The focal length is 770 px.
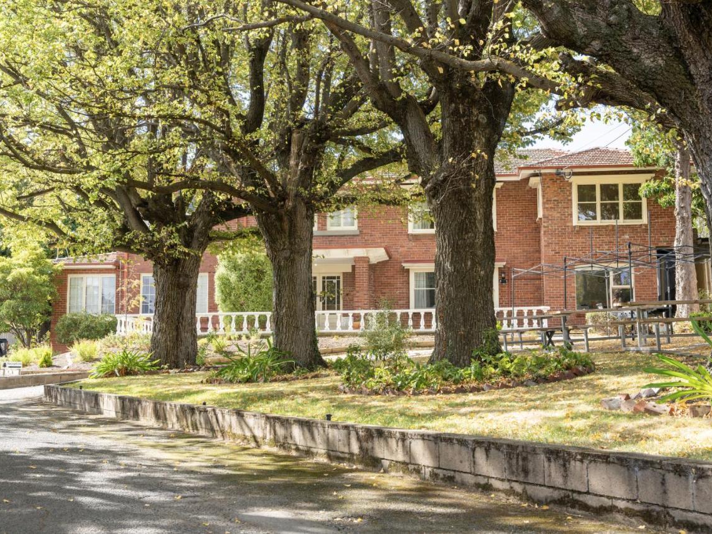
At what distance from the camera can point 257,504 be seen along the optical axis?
6.13 metres

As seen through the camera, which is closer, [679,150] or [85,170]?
[85,170]

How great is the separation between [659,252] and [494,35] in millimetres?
19703

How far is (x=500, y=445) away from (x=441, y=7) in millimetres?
8836

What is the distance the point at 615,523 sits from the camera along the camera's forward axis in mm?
5485

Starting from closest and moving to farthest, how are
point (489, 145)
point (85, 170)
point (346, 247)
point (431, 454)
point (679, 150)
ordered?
point (431, 454) < point (489, 145) < point (85, 170) < point (679, 150) < point (346, 247)

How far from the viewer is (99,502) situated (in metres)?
6.07

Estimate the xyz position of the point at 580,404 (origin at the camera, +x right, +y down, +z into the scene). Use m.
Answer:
(2.45, 1.50, 8.43)

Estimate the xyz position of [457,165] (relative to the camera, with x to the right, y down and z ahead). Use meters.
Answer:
(1.51, -1.51, 11.52)

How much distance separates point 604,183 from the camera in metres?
28.3

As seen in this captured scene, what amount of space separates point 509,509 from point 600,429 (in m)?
1.48

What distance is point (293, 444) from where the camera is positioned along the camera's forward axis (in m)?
9.03

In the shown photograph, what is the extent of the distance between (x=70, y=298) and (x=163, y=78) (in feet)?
85.9

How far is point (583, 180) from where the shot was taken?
28.2 metres

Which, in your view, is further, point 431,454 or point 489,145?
point 489,145

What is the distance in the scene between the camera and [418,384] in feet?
35.0

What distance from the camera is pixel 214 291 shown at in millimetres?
32532

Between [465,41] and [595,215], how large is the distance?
59.7ft

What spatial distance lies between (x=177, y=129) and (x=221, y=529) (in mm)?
10401

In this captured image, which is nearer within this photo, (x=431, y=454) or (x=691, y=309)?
(x=431, y=454)

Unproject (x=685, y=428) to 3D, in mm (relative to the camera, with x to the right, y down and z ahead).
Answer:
(2766, 1356, 6487)

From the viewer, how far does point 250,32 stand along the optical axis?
44.3 ft

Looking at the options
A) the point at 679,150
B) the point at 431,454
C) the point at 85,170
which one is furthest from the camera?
the point at 679,150
